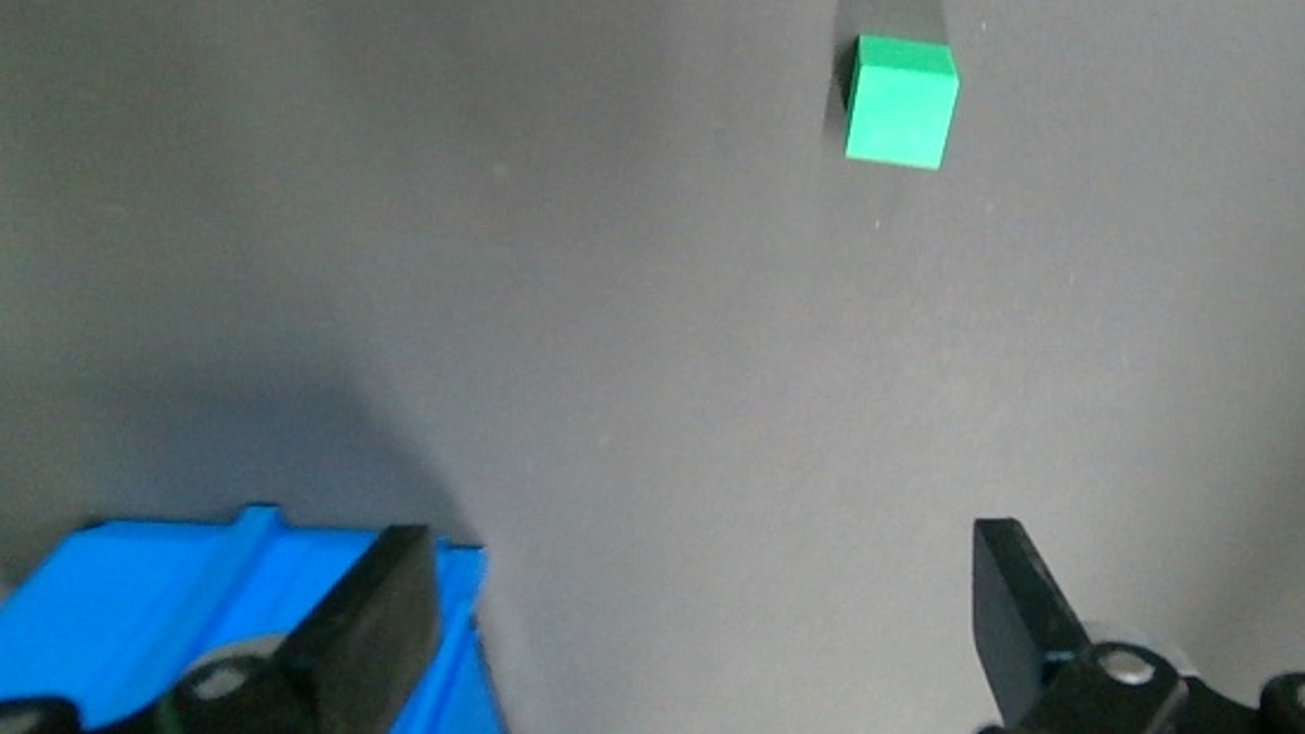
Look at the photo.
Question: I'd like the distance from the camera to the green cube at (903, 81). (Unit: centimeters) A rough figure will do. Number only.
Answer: 32

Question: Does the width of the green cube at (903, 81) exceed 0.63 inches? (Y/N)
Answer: Y

